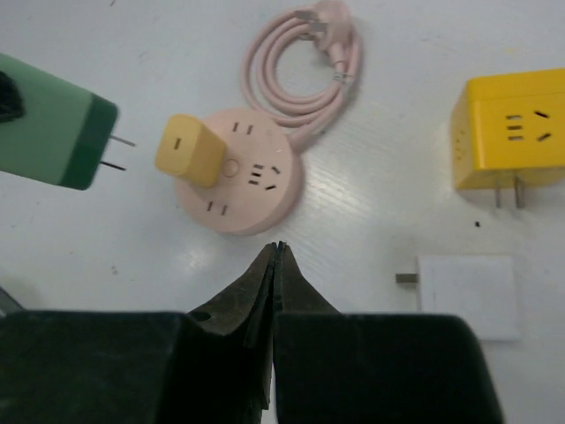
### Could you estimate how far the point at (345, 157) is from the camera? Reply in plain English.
It's 27.8 centimetres away.

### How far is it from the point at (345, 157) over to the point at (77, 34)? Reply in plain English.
Roughly 32.6 centimetres in a straight line.

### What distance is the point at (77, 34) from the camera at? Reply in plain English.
37.1 centimetres, roughly.

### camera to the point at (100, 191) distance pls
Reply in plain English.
Its depth is about 33.1 centimetres.

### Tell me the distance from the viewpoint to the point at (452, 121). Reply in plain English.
Depth: 24.9 centimetres.

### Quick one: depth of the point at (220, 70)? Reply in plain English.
It's roughly 31.9 centimetres from the lens.

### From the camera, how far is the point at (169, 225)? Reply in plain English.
30.7 centimetres, roughly.

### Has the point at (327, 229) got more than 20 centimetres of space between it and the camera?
Yes.

